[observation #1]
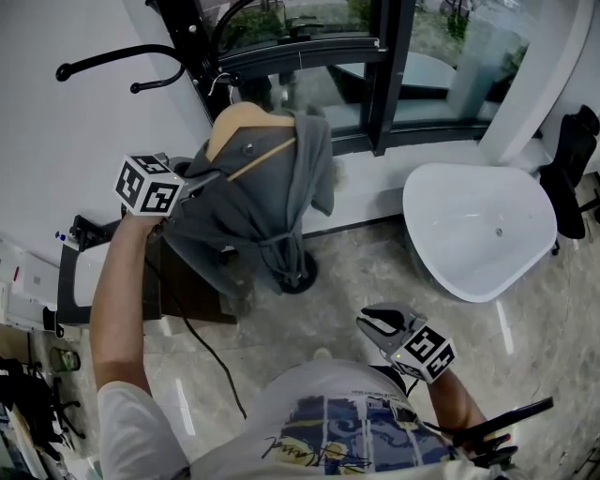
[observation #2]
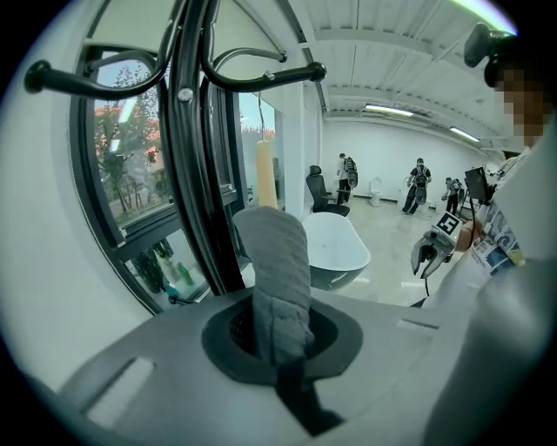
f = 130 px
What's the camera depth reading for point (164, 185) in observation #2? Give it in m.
roughly 0.45 meters

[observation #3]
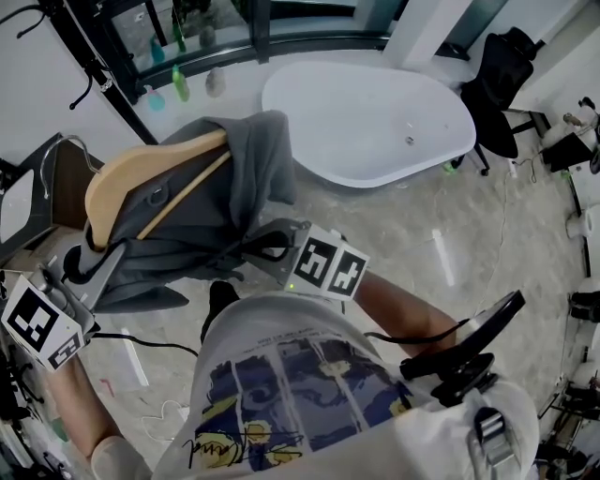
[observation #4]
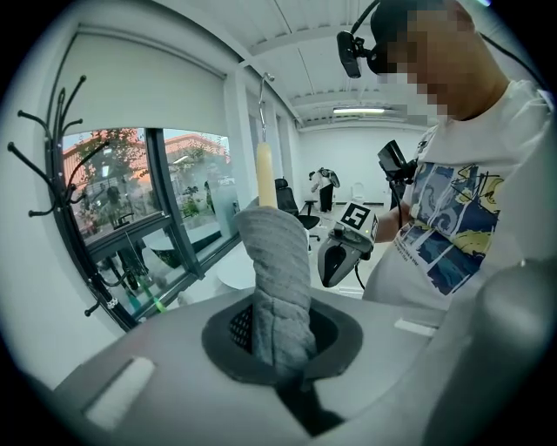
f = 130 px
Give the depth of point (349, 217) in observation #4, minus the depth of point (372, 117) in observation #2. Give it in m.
-2.30 meters

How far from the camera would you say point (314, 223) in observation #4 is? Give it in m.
roughly 1.95 meters

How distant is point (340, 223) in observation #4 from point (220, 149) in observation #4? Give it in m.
roughly 1.53 meters

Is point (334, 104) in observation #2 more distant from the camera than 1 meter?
yes

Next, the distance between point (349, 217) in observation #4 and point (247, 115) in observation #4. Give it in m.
roughly 1.69 meters

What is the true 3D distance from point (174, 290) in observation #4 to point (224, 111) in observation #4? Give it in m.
roughly 1.90 meters

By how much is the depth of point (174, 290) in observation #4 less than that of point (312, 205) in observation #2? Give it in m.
1.30 meters

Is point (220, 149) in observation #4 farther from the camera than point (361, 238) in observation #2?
no

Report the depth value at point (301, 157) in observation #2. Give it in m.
roughly 1.34 meters

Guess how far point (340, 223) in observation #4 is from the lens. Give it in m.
roughly 0.28 meters

